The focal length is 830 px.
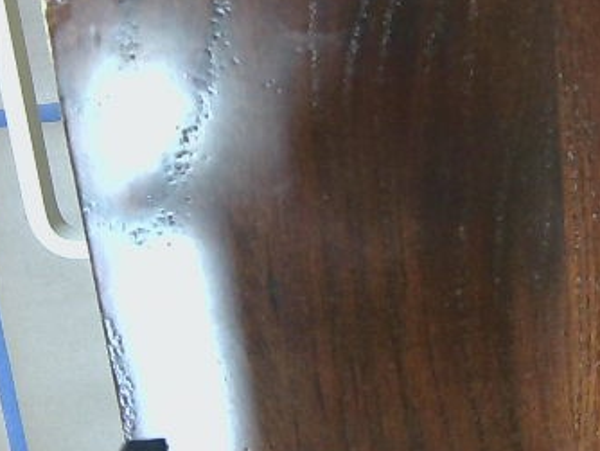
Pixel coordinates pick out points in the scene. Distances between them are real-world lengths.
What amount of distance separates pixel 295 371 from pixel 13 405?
306 millimetres

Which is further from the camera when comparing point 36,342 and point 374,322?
point 36,342

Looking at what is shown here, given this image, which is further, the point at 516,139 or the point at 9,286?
the point at 9,286

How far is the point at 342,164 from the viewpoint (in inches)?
9.84

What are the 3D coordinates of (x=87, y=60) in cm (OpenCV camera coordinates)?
(-6.2, -4.8, 24.3)

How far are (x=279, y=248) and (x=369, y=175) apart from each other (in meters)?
0.036

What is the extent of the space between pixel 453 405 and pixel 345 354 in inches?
1.55

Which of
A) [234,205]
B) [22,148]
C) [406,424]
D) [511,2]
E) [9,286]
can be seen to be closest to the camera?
[511,2]

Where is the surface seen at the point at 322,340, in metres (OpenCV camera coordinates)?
(0.007, 0.036, 0.268)

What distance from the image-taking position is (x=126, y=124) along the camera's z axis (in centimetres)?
24.9

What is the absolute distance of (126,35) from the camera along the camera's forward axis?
241mm

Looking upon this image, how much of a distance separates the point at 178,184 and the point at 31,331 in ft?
0.944

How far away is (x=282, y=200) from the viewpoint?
0.254 m

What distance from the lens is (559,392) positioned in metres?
0.270

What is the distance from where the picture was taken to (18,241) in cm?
48.8

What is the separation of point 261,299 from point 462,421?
7.7cm

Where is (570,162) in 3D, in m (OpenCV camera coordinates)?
(0.082, -0.019, 0.247)

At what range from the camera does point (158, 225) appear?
10.17 inches

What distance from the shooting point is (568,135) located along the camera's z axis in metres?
0.244

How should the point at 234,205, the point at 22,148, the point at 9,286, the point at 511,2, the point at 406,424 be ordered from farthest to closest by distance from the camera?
1. the point at 9,286
2. the point at 22,148
3. the point at 406,424
4. the point at 234,205
5. the point at 511,2

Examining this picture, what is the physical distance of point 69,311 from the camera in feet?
1.640

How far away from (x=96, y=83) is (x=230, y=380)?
102 mm

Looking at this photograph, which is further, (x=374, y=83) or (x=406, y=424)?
(x=406, y=424)
